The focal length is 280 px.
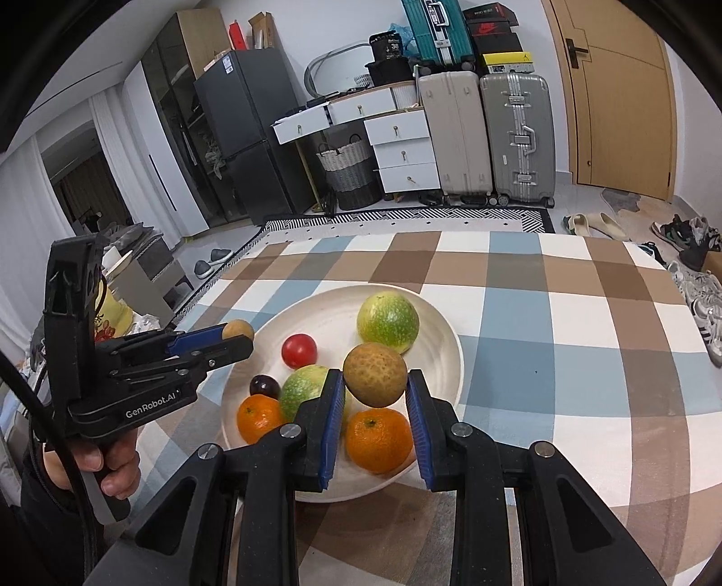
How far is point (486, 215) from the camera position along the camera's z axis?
1385 mm

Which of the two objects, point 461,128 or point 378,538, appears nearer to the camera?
point 378,538

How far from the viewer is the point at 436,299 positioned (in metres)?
0.265

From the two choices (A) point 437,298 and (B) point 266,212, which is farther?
(B) point 266,212

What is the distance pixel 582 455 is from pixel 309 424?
16.9 centimetres

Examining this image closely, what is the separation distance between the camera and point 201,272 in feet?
6.020

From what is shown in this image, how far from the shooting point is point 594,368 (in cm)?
15.9

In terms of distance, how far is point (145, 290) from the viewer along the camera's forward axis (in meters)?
0.990

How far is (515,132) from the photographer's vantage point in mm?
1114

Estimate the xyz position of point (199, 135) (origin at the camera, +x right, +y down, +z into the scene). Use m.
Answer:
(-1.843, -1.863, 2.028)

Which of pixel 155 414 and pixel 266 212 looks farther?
pixel 266 212

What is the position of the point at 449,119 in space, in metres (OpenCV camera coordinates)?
(0.416, -1.075, 1.231)

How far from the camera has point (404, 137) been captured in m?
1.409

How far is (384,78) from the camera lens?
1233 mm

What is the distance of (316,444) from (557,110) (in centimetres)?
242.4

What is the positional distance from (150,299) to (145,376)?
1316 millimetres

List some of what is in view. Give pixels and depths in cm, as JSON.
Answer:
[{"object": "similar brown fruit", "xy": [375, 371], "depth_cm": 10.1}]

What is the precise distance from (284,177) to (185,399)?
2.239 m
